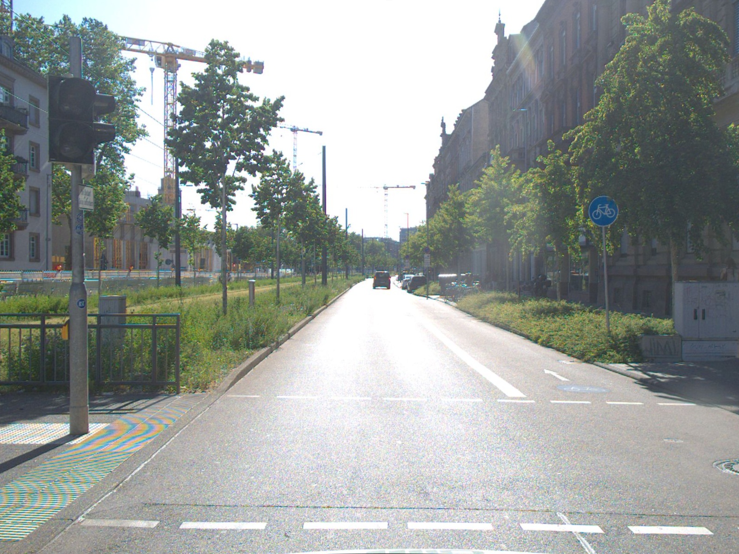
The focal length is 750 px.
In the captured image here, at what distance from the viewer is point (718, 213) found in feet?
47.1

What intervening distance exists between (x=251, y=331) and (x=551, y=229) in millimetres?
14450

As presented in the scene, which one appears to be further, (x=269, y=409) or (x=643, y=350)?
(x=643, y=350)

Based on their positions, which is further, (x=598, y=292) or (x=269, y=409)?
(x=598, y=292)

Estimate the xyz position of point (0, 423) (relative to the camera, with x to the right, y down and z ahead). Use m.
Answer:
(-3.73, 1.41, 7.63)

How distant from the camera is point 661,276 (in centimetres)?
2732

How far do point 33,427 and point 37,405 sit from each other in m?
1.44

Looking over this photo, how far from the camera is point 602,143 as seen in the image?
53.8ft

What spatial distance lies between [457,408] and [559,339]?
29.9 ft

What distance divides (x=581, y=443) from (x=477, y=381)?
4086 millimetres

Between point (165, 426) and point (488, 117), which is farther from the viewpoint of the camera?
point (488, 117)

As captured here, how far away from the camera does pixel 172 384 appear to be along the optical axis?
9477mm

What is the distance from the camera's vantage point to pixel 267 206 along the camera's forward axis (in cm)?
2611

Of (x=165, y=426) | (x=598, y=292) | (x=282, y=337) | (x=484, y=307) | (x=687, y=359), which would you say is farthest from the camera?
(x=598, y=292)

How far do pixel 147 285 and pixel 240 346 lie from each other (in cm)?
3451

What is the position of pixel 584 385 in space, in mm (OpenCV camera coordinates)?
(3137, 1512, 10826)

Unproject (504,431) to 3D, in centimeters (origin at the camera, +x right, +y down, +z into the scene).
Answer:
(136, 149, 752)

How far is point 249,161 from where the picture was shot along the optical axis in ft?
53.4

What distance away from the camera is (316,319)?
25148mm

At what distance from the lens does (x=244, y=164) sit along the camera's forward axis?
16197mm

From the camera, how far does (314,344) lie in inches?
644

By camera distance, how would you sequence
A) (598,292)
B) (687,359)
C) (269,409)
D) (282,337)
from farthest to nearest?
(598,292) → (282,337) → (687,359) → (269,409)

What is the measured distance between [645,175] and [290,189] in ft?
44.8
